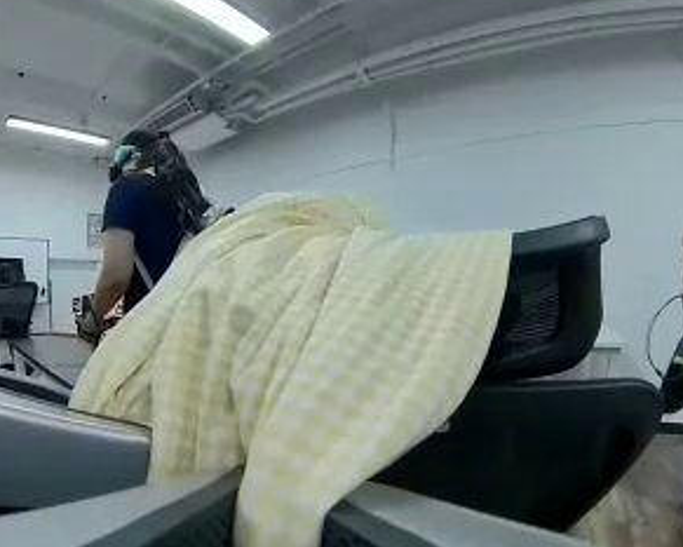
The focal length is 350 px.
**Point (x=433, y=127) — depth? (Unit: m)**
2.91 meters

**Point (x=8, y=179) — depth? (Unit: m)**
3.28 meters

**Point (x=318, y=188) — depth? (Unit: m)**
3.45 meters

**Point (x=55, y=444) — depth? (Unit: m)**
0.07 meters

